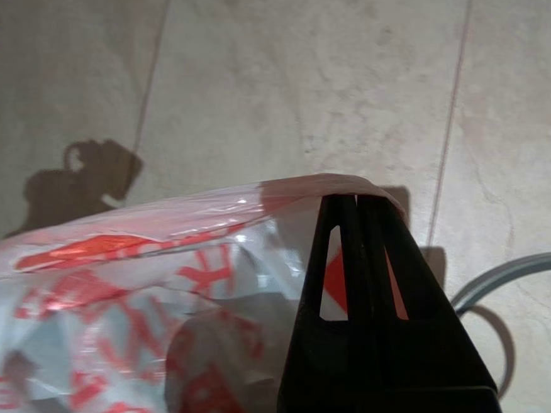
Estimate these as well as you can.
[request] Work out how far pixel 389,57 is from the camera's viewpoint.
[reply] 0.370 meters
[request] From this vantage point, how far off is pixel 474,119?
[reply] 0.343 meters
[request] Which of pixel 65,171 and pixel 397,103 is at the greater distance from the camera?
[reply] pixel 65,171
